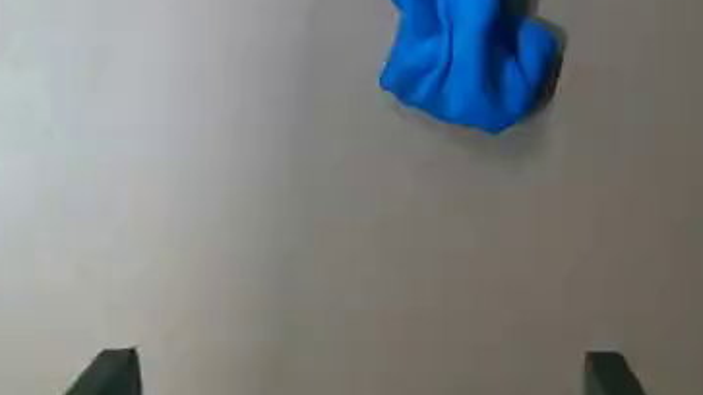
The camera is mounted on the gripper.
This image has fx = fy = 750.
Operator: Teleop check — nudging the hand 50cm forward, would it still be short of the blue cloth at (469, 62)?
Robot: No.
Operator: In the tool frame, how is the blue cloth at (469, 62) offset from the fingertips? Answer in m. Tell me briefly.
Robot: Go 0.049m to the right, 0.035m up and 0.370m forward.
